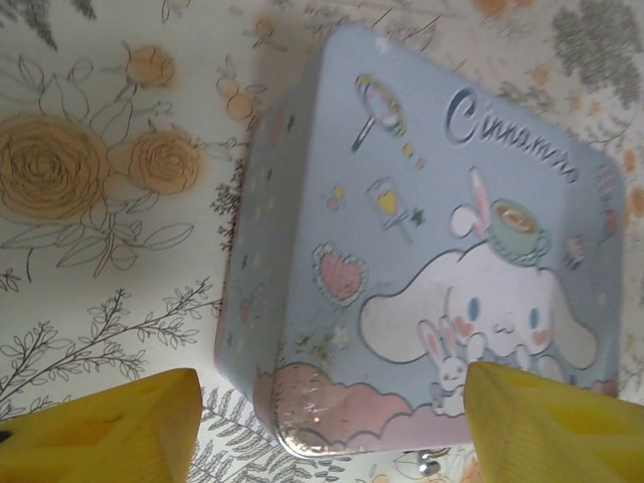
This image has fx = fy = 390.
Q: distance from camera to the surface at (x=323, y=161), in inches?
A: About 4.4 in
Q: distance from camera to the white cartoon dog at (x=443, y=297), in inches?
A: About 5.2 in
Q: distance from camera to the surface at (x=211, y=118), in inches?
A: About 6.8 in
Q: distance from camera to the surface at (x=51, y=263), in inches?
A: About 5.5 in
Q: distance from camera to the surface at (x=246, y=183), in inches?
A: About 6.8 in
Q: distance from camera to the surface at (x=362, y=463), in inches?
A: About 7.8 in
